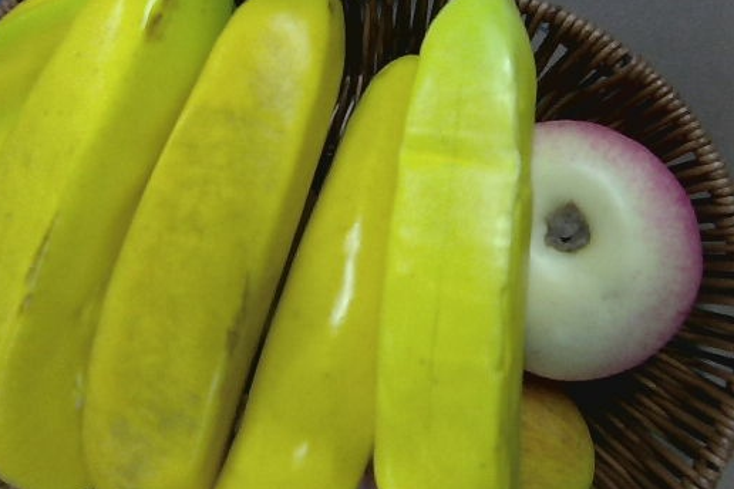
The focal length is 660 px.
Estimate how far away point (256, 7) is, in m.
0.176
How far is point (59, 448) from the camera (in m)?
0.183
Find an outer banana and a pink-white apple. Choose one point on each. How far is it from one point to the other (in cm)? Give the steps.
Outer banana: at (209, 239), depth ≈ 16.4 cm
Pink-white apple: at (613, 275), depth ≈ 17.7 cm
Difference across the image ≈ 10.5 cm
Depth difference = 17.7 - 16.4 = 1.3 cm
Total distance = √(difference across the image² + depth difference²) = √(10.5² + 1.3²) = 10.6 cm
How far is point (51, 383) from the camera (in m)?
0.176
